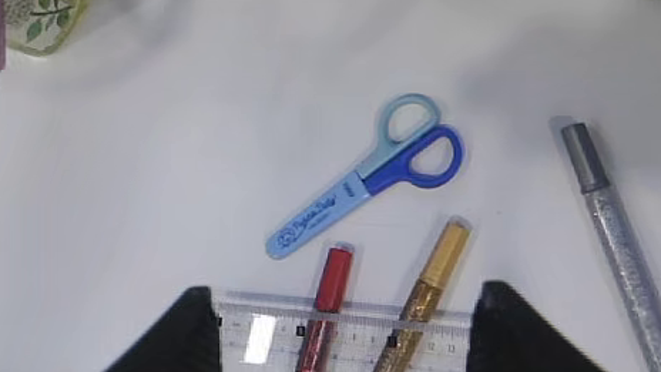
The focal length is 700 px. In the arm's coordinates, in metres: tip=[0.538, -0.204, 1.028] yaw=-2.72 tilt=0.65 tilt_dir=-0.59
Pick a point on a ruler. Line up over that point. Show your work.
Ruler: at (262, 325)
Going straight down, the gripper lands at: (516, 257)
Offset right in the picture ≈ -0.136 m
Offset up in the picture ≈ -0.037 m
Picture right, in the arm's axes = (cos(yaw), sin(yaw)) = (cos(-2.72), sin(-2.72)) = (-0.912, -0.409)
Picture up, in the arm's axes = (-sin(yaw), cos(yaw)) = (0.409, -0.912)
Move = offset right * picture right + offset up * picture up = -0.136 * (-0.912, -0.409) + (-0.037) * (0.409, -0.912) = (0.109, 0.089) m
Target = tip + move = (0.538, -0.204) + (0.109, 0.089) = (0.647, -0.115) m
Distance to move = sqrt(0.109^2 + 0.089^2) = 0.141 m
Lined up already (within 0.02 m)? 0.141 >= 0.02, so no
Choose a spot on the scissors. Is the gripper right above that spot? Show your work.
Scissors: at (389, 166)
Going straight down, the gripper lands at: (516, 257)
Offset right in the picture ≈ -0.064 m
Offset up in the picture ≈ 0.048 m
Picture right, in the arm's axes = (cos(yaw), sin(yaw)) = (cos(-2.72), sin(-2.72)) = (-0.912, -0.409)
Picture up, in the arm's axes = (-sin(yaw), cos(yaw)) = (0.409, -0.912)
Move = offset right * picture right + offset up * picture up = -0.064 * (-0.912, -0.409) + 0.048 * (0.409, -0.912) = (0.078, -0.018) m
Target = tip + move = (0.538, -0.204) + (0.078, -0.018) = (0.616, -0.222) m
Distance to move = sqrt(0.078^2 + (-0.018)^2) = 0.080 m
Lined up (within 0.02 m)? 0.080 >= 0.02, so no
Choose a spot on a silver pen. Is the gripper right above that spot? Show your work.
Silver pen: at (626, 261)
Going straight down, the gripper lands at: (516, 257)
Offset right in the picture ≈ 0.049 m
Offset up in the picture ≈ -0.001 m
Picture right, in the arm's axes = (cos(yaw), sin(yaw)) = (cos(-2.72), sin(-2.72)) = (-0.912, -0.409)
Picture up, in the arm's axes = (-sin(yaw), cos(yaw)) = (0.409, -0.912)
Move = offset right * picture right + offset up * picture up = 0.049 * (-0.912, -0.409) + (-0.001) * (0.409, -0.912) = (-0.045, -0.019) m
Target = tip + move = (0.538, -0.204) + (-0.045, -0.019) = (0.493, -0.223) m
Distance to move = sqrt((-0.045)^2 + (-0.019)^2) = 0.049 m
Lined up (within 0.02 m)? 0.049 >= 0.02, so no
